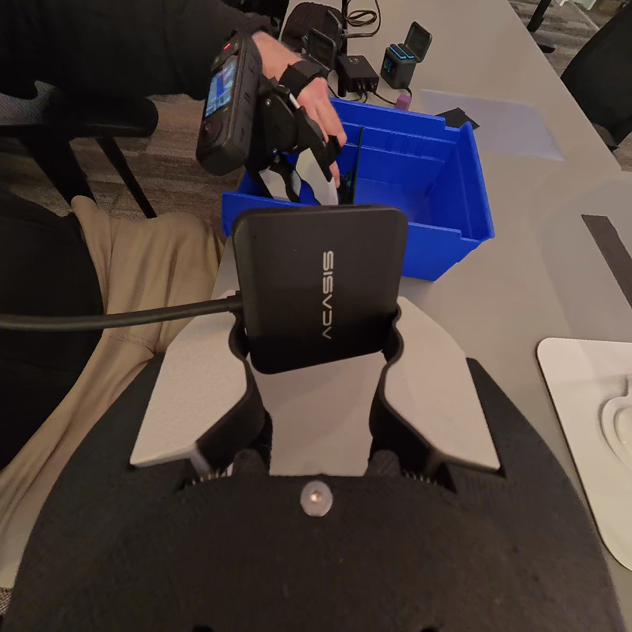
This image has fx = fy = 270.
d(the surface at (590, 134), the surface at (8, 41))	38.6 inches
the surface at (39, 112) z distance from camera	13.0 inches
estimated depth of the surface at (407, 126)	14.8 inches
more distant: the surface at (590, 134) or the surface at (151, 199)	the surface at (151, 199)
viewer distance to the surface at (491, 14)	35.0 inches
sensor-to-surface at (8, 41) distance	10.3 inches
